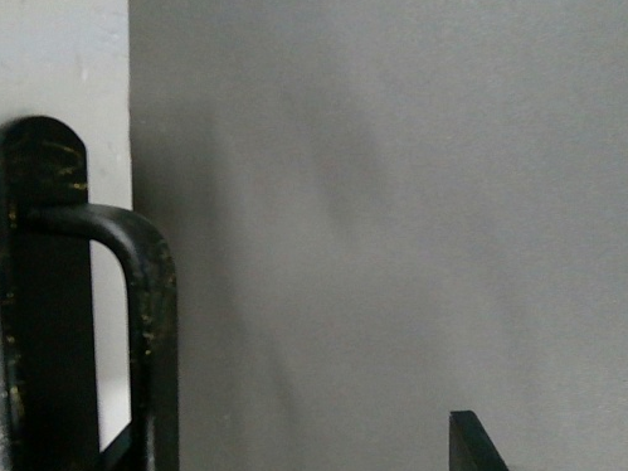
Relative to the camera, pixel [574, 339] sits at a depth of 25.1cm.
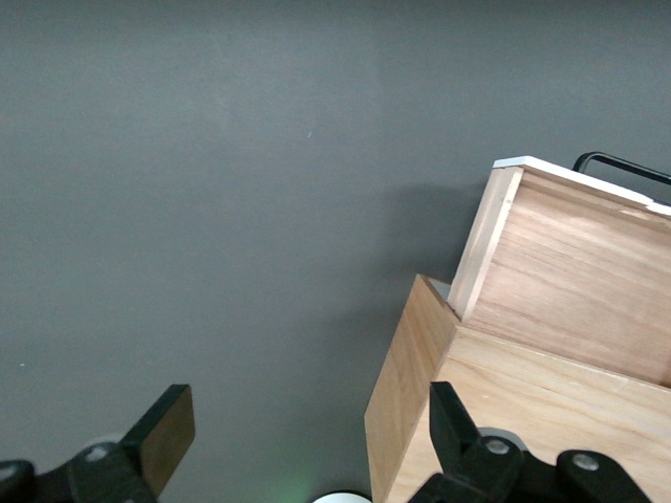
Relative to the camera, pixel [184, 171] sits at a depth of 57.6cm.
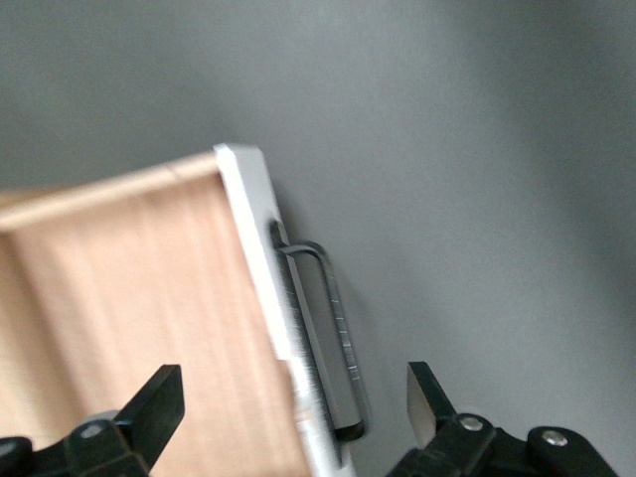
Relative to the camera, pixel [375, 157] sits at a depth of 38.9cm.
